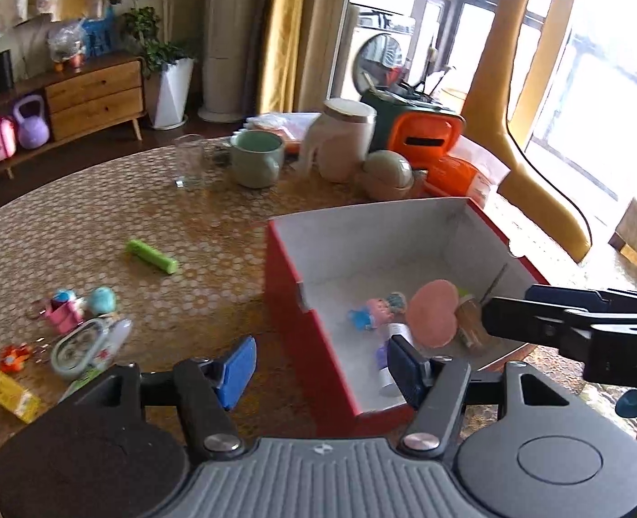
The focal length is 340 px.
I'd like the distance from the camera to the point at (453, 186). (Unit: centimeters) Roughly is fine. roughly 58 cm
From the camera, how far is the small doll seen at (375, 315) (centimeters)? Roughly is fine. roughly 36 cm
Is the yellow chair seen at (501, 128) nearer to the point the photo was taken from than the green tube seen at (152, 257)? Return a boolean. false
